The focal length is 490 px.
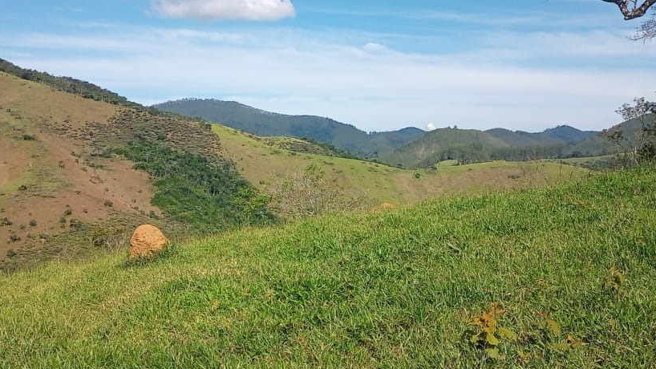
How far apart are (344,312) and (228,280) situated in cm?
206

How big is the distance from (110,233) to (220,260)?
9.75 meters

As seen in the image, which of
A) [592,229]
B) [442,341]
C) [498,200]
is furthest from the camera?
[498,200]

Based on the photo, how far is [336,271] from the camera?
6435 millimetres

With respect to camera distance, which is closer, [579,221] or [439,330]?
[439,330]

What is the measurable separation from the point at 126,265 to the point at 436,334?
23.0 ft

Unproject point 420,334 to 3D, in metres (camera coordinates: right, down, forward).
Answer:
(0.79, 1.31, 4.39)

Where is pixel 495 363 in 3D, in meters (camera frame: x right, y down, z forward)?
(1.21, 1.31, 3.72)

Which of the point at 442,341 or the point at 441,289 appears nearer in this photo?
the point at 442,341

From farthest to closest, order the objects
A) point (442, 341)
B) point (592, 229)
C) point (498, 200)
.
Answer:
point (498, 200)
point (592, 229)
point (442, 341)

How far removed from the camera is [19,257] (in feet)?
246

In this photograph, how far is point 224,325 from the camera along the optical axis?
5218 millimetres

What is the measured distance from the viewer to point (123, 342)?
5.04 m

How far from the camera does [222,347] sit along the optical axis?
4.71m

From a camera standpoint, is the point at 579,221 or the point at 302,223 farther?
the point at 302,223

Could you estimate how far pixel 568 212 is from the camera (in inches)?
303

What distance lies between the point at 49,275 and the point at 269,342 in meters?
7.84

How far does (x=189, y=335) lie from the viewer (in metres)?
5.07

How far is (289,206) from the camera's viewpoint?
36008 millimetres

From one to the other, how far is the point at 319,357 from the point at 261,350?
0.66m

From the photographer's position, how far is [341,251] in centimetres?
738

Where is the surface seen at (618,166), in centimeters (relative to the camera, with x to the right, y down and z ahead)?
(707, -44, 1278)

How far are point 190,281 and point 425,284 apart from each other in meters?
3.22
